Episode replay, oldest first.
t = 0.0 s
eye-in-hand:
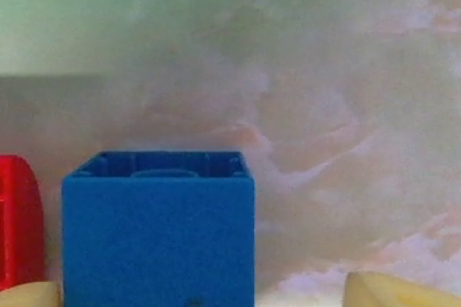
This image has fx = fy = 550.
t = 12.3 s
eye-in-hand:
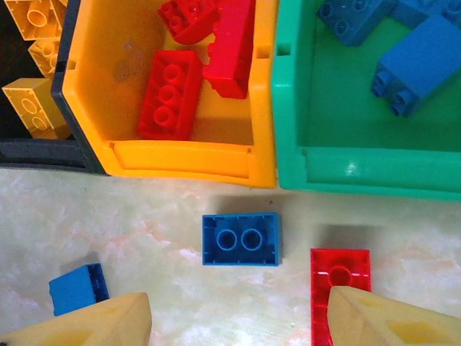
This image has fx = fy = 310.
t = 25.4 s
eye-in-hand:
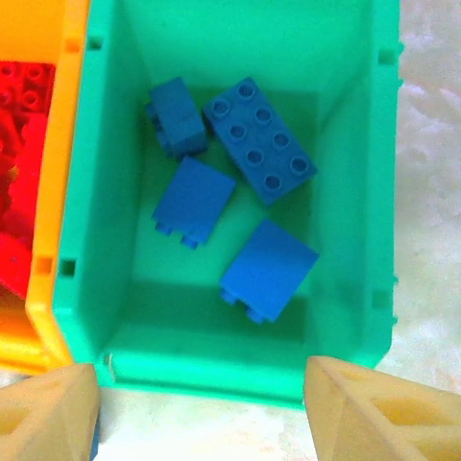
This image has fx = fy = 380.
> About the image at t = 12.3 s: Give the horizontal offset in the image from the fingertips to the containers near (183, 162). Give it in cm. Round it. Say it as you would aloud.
left three centimetres
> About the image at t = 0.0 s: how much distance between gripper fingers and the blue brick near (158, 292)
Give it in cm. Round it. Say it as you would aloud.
one centimetre
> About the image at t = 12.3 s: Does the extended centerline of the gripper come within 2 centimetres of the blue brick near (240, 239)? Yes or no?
no
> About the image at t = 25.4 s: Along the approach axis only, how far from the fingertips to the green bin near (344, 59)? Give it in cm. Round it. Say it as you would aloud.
twelve centimetres
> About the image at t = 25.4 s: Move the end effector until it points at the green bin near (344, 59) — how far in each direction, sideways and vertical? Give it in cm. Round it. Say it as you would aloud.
right seven centimetres and up seven centimetres
